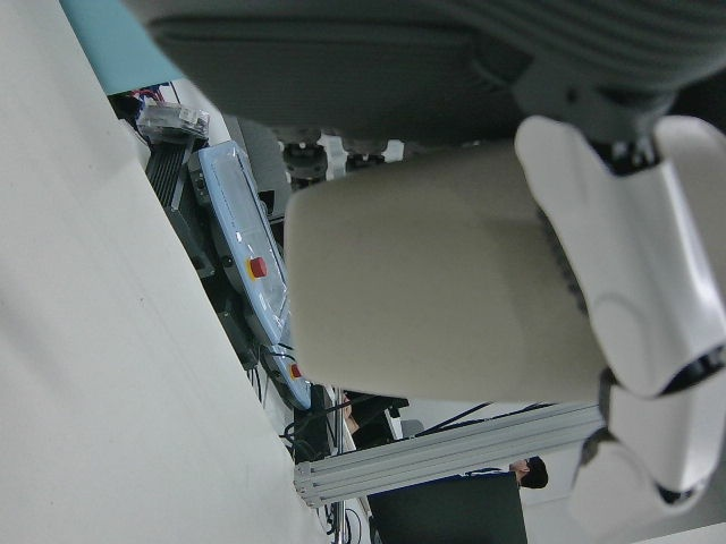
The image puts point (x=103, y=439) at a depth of 36.4 cm.
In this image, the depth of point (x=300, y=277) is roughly 11.8 cm.
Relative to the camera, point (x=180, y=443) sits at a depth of 46.6 cm.
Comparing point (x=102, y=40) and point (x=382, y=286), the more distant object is point (x=102, y=40).
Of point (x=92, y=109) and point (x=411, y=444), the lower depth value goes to point (x=92, y=109).
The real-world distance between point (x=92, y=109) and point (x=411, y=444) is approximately 56.2 cm.
